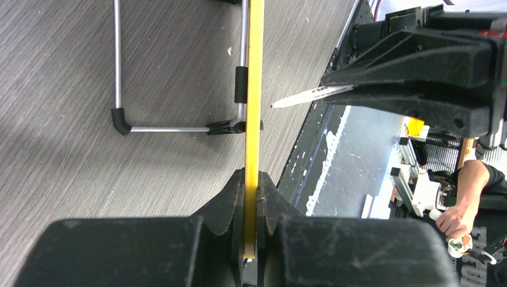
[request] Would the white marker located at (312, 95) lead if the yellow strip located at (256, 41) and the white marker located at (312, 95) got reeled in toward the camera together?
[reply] no
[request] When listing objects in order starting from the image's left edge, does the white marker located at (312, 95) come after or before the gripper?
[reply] after
